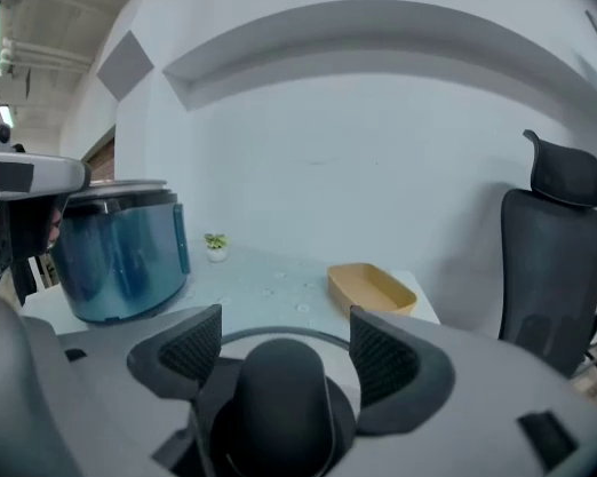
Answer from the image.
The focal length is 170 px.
- What's the spatial distance between the spot at column 172, row 307 and the spot at column 340, row 85, in m? Round it. Format: JSON
- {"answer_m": 0.71}
- Depth to the spot at column 172, row 307, please. [m] Round it. Format: JSON
- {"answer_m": 0.26}
- What's the camera depth reading for the spot at column 332, row 217, in m? Round it. Format: JSON
- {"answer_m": 0.53}
- Range to the spot at column 340, row 85, in m? Round it. Format: JSON
- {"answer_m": 0.41}
- How far would I have to move to get from the spot at column 245, row 251 to the spot at column 388, row 304 in a straight line, in m? Round it. Format: JSON
- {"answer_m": 0.45}
- Based on this photo, what's the distance between the spot at column 230, row 305 and the spot at column 332, row 217, in m? Round it. Format: JSON
- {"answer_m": 0.38}
